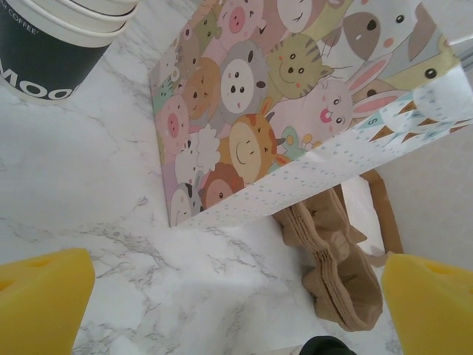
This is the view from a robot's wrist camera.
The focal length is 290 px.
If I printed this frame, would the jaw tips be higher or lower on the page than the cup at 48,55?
In the frame, the jaw tips appear lower than the cup at 48,55.
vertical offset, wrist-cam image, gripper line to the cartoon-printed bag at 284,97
About 1.8 cm up.
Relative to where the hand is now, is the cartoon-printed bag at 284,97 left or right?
I'm going with right.
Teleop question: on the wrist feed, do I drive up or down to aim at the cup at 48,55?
It has to go up to point at the cup at 48,55.
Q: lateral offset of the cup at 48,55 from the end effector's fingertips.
Roughly 14.4 cm left for the cup at 48,55.
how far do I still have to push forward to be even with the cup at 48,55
16.0 cm more.
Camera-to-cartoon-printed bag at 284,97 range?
I'd estimate 21.4 cm.
